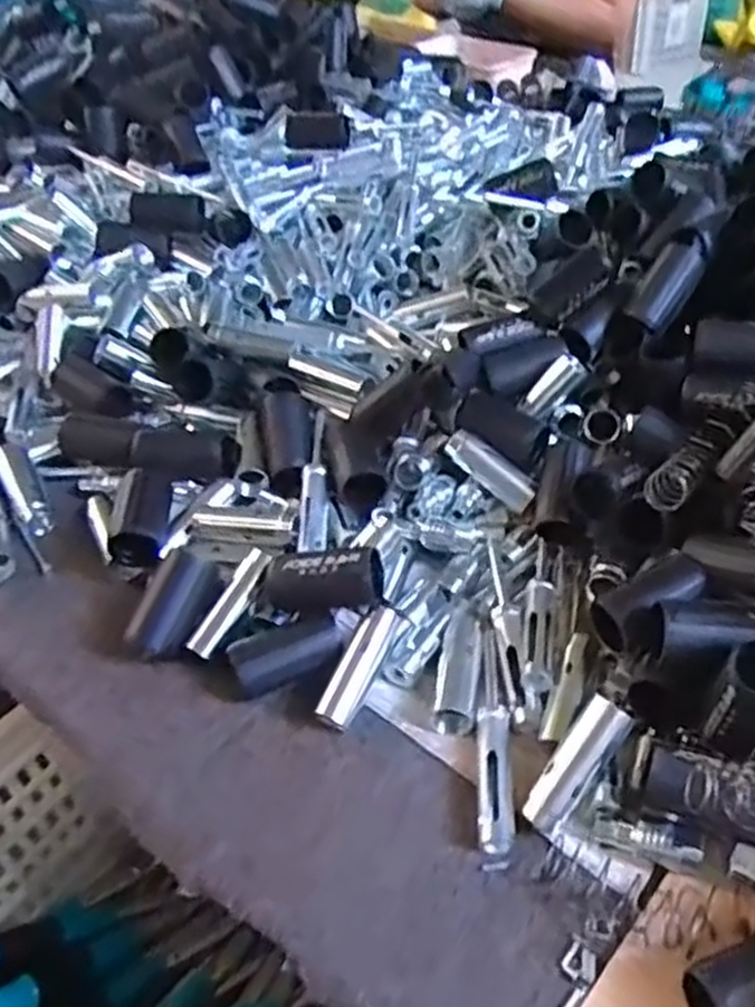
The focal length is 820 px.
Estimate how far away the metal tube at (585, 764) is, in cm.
40.3
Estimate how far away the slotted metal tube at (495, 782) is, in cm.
42.3
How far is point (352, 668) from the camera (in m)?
0.455
